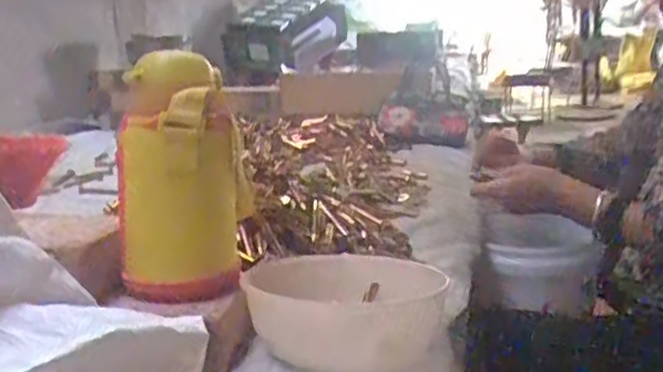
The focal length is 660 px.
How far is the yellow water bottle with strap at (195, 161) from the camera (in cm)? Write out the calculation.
Opposite edges: (182, 50), (190, 301)
Real size ≈ 19.5 cm
Apparent size = sqrt((190 - 182)^2 + (301 - 50)^2) = 251 px
Distance from the camera = focal length * real size / apparent size = 660 * 19.5 / 251 = 51.3 cm
